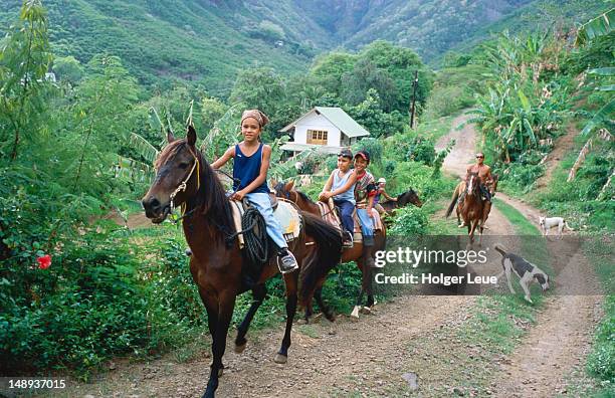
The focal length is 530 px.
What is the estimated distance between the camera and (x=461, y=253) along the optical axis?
11.6 metres

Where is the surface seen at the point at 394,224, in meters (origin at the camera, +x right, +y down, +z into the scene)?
(1.73, 0.51, 10.44)

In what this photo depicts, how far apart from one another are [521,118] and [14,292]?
74.9 feet

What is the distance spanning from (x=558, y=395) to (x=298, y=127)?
36637mm

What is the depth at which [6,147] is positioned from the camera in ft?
17.8

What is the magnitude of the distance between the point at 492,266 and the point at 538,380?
5057 millimetres

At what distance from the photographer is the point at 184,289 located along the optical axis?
21.6ft

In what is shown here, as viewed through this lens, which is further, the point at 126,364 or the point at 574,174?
the point at 574,174

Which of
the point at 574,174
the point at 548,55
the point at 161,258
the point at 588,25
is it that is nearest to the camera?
the point at 161,258

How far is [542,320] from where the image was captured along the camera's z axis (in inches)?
347

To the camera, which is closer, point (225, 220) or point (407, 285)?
point (225, 220)

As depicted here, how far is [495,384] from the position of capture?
20.2ft

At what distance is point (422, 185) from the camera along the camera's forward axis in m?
20.4

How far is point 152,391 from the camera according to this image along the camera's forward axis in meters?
5.02

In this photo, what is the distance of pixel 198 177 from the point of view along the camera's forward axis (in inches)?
188

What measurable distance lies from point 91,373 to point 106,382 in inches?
8.3

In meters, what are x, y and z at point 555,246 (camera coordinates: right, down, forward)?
(6.37, 1.23, 13.52)

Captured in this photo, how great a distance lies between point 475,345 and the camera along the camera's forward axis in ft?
23.5

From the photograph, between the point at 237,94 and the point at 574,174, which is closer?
the point at 574,174

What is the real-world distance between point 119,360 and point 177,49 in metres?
80.2

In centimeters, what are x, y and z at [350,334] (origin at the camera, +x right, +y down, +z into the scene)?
(59, 186, 723)

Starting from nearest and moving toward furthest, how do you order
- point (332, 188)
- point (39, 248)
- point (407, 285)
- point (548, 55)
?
point (39, 248)
point (332, 188)
point (407, 285)
point (548, 55)

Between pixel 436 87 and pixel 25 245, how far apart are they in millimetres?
55614
